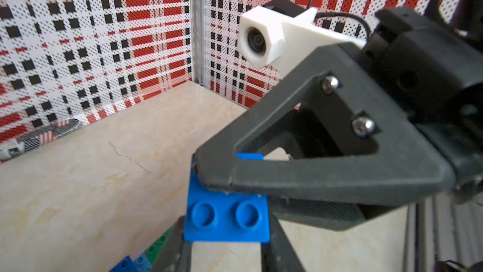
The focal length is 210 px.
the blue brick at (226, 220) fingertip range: 0.02 metres
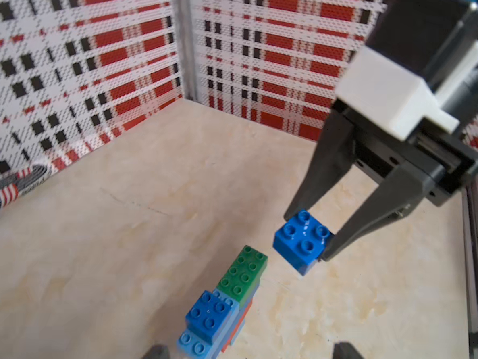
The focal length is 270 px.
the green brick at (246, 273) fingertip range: 0.21 metres
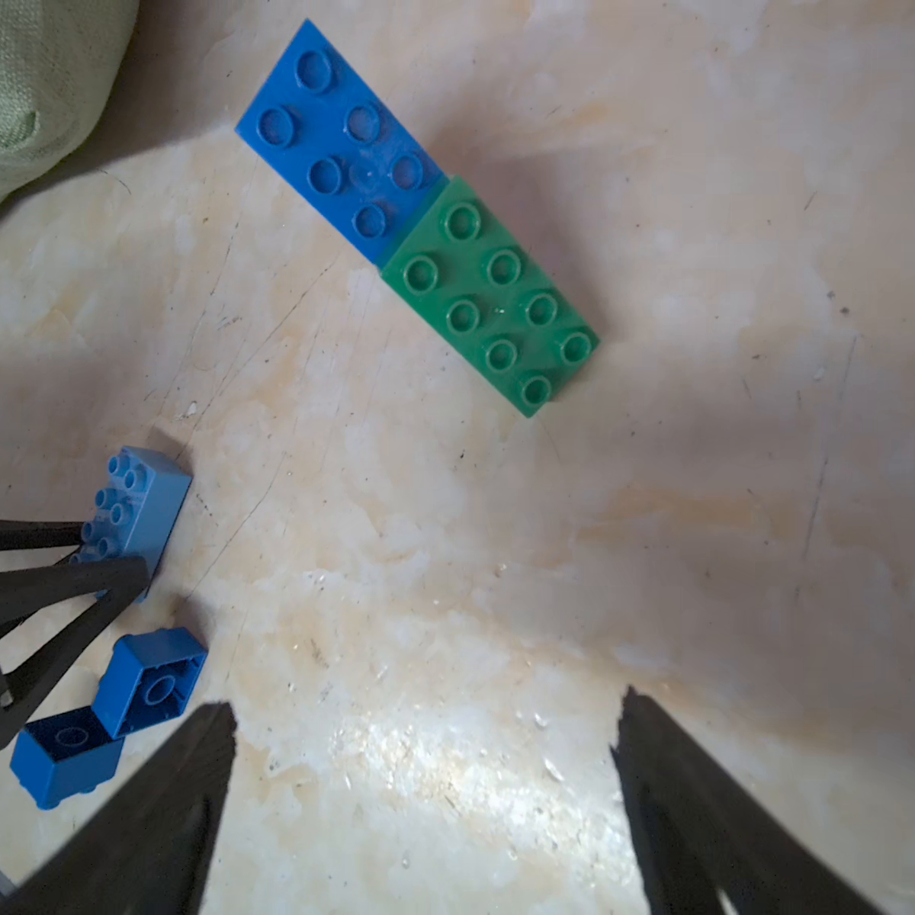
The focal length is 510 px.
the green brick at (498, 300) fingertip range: 0.11 metres
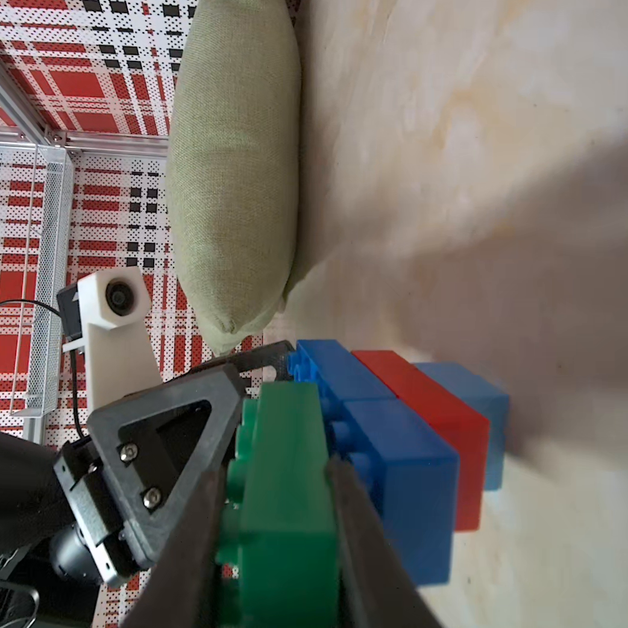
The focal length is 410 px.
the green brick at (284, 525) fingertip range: 0.03 metres
